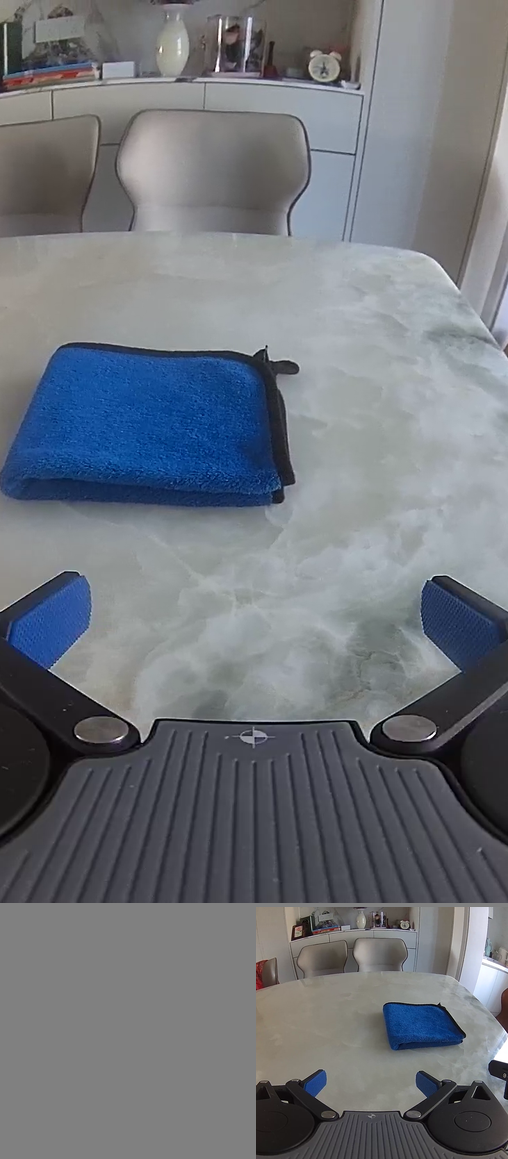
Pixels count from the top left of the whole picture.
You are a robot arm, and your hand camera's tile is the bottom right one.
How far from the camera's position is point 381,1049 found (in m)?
0.311

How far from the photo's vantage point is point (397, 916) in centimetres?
119.8

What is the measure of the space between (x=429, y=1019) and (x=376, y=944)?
991 mm

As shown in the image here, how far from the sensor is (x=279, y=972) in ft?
3.790

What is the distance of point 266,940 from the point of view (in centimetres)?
86.9

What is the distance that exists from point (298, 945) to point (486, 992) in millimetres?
2218

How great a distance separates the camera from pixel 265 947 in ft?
3.023

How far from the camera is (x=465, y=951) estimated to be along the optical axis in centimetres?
101.2

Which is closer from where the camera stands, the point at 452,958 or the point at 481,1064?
the point at 481,1064

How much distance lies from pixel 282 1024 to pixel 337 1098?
29.9cm

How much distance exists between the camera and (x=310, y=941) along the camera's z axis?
3.403ft

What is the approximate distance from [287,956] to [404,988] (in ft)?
4.271

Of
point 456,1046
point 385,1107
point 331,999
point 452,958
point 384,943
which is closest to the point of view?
point 385,1107

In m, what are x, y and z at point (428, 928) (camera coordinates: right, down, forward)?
(0.467, -1.003, 1.084)

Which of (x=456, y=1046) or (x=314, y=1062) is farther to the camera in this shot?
(x=456, y=1046)

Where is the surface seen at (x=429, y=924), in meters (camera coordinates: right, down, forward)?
(0.473, -1.043, 1.048)

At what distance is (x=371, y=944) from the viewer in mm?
1035
